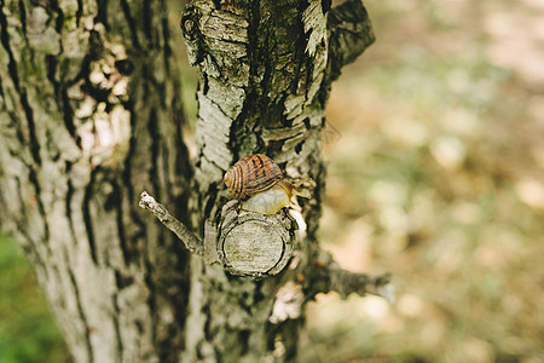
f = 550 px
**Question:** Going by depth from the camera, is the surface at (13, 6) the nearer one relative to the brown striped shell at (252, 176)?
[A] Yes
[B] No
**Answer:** [B] No

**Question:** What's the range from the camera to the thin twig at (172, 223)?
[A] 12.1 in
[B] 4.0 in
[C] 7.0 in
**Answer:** [A] 12.1 in

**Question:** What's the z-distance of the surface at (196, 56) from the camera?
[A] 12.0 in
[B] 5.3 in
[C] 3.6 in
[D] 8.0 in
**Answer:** [A] 12.0 in

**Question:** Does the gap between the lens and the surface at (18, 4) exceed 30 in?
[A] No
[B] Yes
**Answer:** [A] No

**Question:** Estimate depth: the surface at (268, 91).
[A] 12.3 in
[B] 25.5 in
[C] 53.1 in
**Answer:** [A] 12.3 in

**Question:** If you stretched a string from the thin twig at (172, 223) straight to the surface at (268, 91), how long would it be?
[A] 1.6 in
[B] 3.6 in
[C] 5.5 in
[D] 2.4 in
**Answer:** [B] 3.6 in

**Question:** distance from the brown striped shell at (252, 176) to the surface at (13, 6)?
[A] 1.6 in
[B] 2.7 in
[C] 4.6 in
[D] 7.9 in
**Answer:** [D] 7.9 in

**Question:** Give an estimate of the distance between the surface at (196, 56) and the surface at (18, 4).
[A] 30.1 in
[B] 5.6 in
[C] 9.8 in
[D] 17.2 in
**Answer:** [B] 5.6 in

